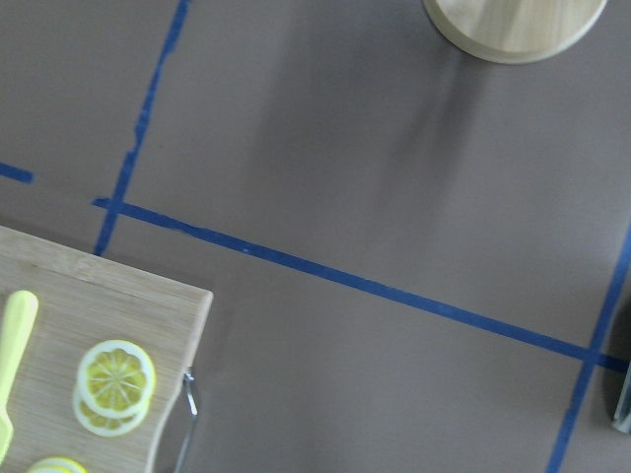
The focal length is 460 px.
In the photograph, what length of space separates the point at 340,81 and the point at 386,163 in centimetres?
7.6

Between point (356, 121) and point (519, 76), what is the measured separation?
0.14 meters

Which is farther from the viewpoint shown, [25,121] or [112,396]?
[25,121]

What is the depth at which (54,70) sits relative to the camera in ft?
1.23

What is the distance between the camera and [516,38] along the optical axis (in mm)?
356

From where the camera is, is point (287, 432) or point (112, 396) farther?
point (287, 432)

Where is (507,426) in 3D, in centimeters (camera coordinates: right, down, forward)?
(15.2, 15.3, 36.3)

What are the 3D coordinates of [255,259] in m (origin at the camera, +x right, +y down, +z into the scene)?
(-0.049, 0.020, 0.369)

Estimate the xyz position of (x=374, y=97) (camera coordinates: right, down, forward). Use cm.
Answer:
(4.6, -11.1, 36.7)

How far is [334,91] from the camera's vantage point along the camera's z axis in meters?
0.37

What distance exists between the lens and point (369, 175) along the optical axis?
1.204ft

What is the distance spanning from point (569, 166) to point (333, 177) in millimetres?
188

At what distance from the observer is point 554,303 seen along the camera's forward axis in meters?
0.36

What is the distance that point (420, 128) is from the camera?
366 mm

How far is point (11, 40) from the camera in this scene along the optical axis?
37.5cm

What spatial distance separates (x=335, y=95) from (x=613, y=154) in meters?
0.23

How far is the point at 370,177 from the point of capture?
1.204 ft

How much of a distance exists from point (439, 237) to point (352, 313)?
0.303 feet

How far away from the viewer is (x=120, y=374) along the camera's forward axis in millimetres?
345

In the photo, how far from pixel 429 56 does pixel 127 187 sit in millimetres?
266
